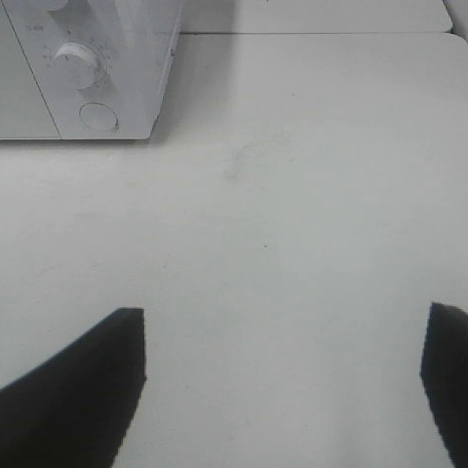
How far ahead of your fingertips is the round button at pixel 97,116, counting only the way the gripper faces? Answer: 39.4 cm ahead.
Lateral shift needed to align the end effector with the round button at pixel 97,116? Answer: It comes to 17.9 cm left.
